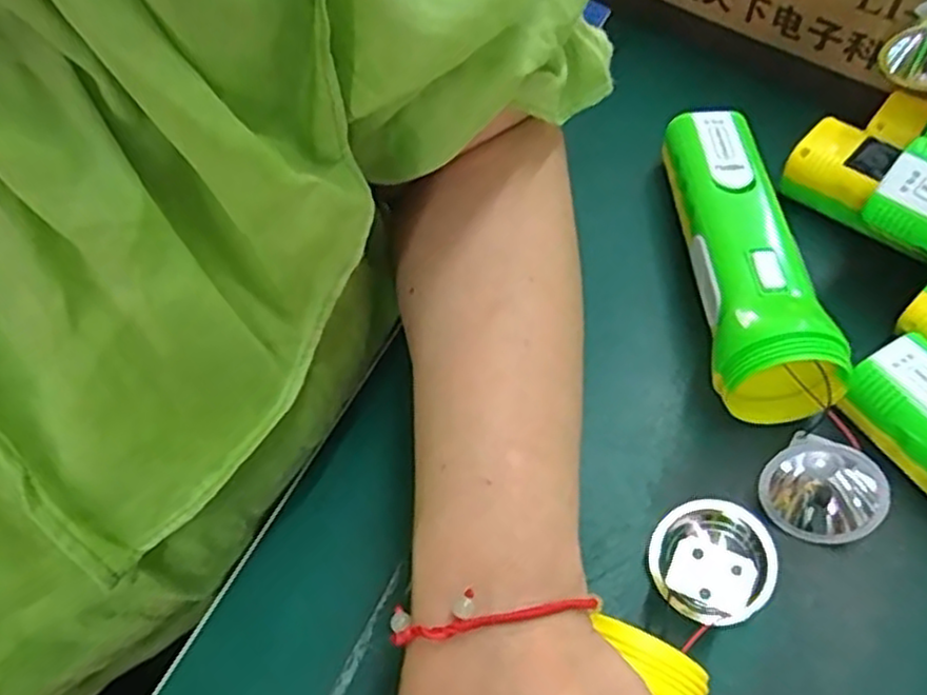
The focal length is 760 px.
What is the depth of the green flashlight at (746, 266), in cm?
35.5
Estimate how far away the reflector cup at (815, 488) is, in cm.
30.4
